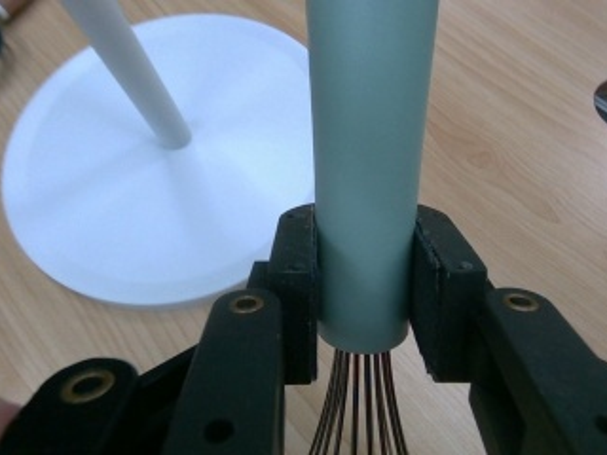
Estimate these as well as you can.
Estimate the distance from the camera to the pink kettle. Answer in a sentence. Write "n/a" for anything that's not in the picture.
n/a
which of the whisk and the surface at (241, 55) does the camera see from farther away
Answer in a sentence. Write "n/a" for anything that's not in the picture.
Of the two, the whisk and the surface at (241, 55), the farther is the surface at (241, 55).
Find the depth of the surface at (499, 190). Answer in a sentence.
The surface at (499, 190) lies at roughly 237 millimetres from the camera.
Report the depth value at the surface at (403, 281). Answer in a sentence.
The surface at (403, 281) has a depth from the camera of 90 millimetres.
